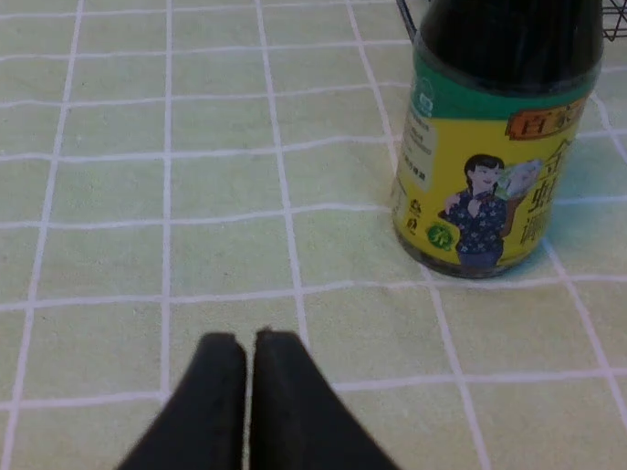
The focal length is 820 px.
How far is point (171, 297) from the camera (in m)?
0.295
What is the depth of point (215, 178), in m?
0.340
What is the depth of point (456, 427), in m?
0.256
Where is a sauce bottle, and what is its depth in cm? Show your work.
Pixel: (501, 85)
Edges: (415, 43), (598, 72)
Apparent span = √((598 − 415)² + (72 − 43)²) = 185 px
Physical span ≈ 5.3 cm
Depth = focal length × physical span / apparent span = 820 × 5.3 / 185 = 23.5 cm
